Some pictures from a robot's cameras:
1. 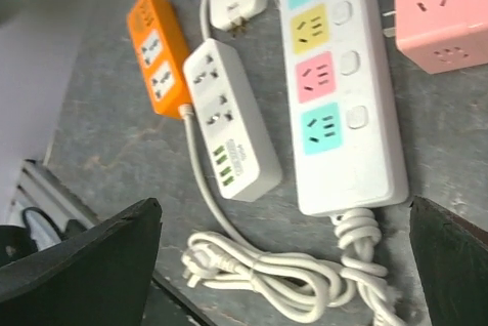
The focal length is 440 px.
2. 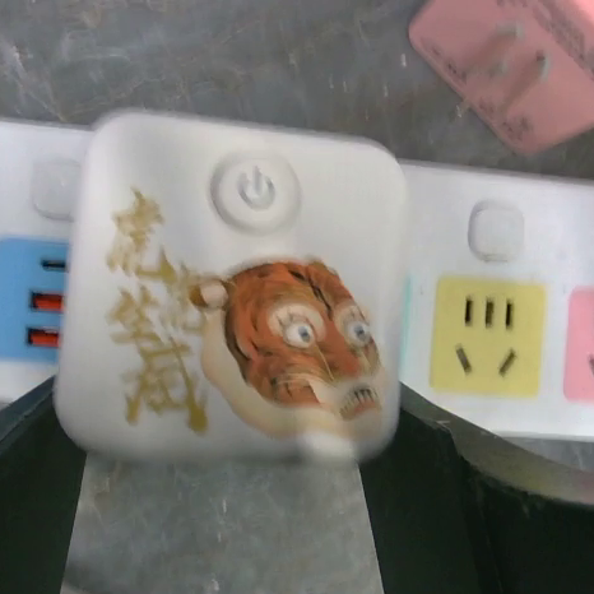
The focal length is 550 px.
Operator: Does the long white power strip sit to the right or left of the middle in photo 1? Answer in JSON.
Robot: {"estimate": "right"}
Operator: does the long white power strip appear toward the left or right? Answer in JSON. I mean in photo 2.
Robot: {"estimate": "right"}
